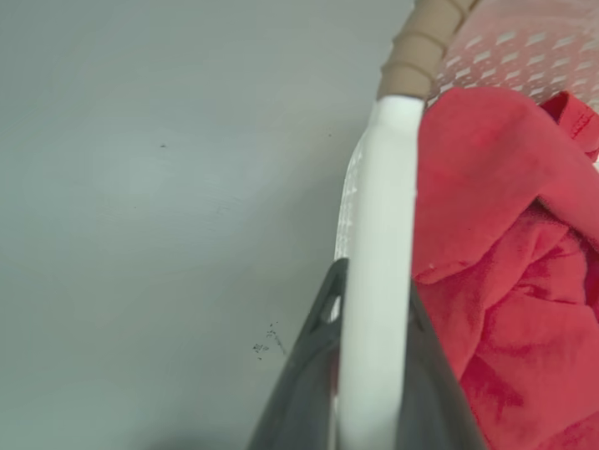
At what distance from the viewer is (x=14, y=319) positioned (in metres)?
0.291

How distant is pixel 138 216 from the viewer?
0.294m

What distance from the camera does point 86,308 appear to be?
0.291 metres

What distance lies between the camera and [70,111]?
293 mm

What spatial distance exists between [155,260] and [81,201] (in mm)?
60

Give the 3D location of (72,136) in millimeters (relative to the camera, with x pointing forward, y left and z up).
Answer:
(292, 146, 57)

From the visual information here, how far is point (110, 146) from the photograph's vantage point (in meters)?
0.294

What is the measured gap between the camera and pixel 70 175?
29.0cm

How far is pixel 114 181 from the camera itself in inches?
11.54

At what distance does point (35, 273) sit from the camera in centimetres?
28.7

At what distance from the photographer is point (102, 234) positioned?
0.291m

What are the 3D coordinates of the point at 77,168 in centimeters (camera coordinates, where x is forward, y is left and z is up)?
(29.1, 14.3, 3.6)

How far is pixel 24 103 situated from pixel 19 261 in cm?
10.1

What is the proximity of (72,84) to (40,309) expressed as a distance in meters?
0.150

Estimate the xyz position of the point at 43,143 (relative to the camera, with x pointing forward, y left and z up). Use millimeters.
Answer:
(290, 163, 52)
